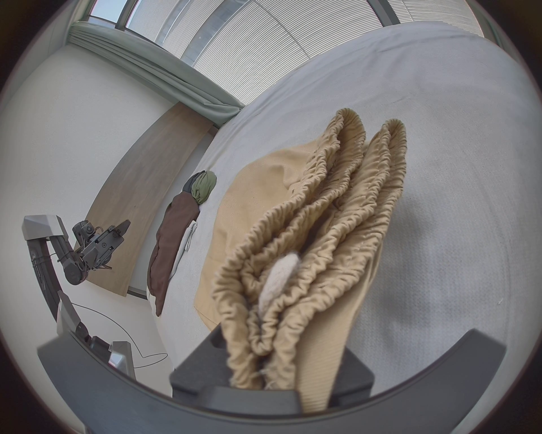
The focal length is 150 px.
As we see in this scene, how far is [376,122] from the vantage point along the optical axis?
0.417ft

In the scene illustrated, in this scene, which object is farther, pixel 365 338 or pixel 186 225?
pixel 186 225

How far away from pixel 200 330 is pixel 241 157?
387 millimetres

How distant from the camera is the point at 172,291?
0.323m

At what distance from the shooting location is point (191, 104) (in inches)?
36.02

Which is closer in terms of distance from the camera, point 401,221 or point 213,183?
point 401,221

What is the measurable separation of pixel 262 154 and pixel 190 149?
3.359 ft

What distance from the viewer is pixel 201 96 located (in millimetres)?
896

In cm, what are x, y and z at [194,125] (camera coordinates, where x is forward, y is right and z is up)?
(103.7, -64.8, 78.9)

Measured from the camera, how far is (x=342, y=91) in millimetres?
200

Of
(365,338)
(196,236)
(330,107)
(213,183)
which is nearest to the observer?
(365,338)

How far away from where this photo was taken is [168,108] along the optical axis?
0.911 meters

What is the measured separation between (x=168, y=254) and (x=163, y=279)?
79mm

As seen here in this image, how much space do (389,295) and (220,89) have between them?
141.4 cm

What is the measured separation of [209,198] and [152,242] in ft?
2.175

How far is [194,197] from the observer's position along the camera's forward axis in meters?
0.459

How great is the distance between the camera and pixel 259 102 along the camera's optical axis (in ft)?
2.166

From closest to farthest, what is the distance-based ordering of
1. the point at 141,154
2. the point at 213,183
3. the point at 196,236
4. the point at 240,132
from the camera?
the point at 196,236 → the point at 213,183 → the point at 240,132 → the point at 141,154

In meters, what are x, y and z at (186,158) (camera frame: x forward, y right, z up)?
(0.970, -0.631, 0.446)

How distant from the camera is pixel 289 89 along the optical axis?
435 mm

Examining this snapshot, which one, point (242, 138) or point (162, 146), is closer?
point (242, 138)

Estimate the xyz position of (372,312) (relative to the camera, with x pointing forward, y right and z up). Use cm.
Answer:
(7.2, 6.6, -6.1)

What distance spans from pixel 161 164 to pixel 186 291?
0.962m
